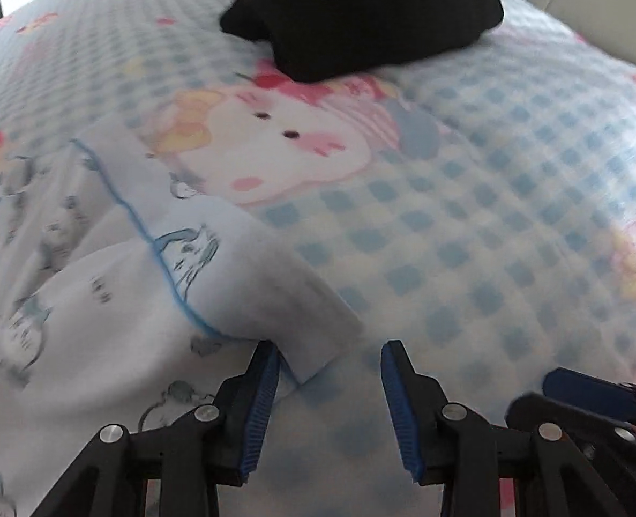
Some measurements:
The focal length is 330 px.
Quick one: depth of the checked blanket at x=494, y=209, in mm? 182 mm
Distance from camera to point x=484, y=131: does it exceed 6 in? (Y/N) Y
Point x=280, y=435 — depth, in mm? 112 mm
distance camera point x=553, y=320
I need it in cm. 14 cm
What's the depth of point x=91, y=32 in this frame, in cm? 31 cm
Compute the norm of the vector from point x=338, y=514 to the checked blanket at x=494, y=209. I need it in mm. 184 mm
